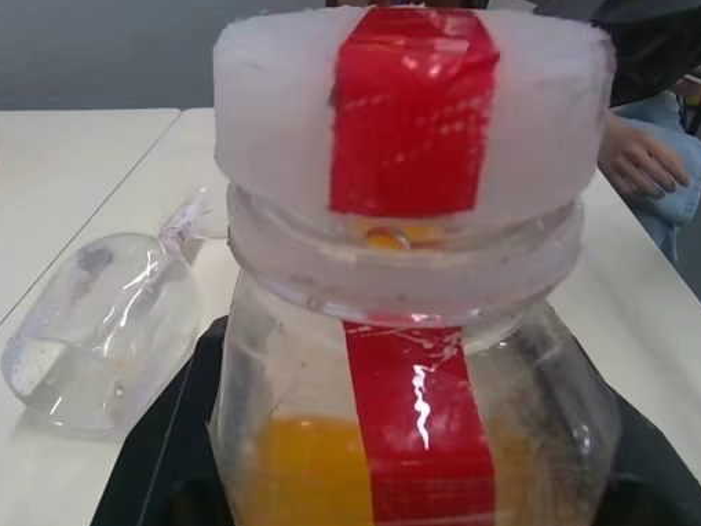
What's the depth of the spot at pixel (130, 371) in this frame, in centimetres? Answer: That's 25.4 cm.
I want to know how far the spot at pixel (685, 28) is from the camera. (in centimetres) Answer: Depth: 9.0 cm.
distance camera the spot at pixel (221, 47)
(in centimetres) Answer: 6.5 cm from the camera.
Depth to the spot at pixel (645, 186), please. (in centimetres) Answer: Looks like 78.9 cm.
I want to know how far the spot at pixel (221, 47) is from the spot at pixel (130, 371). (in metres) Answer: 0.223 m
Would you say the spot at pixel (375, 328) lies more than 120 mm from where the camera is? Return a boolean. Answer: false
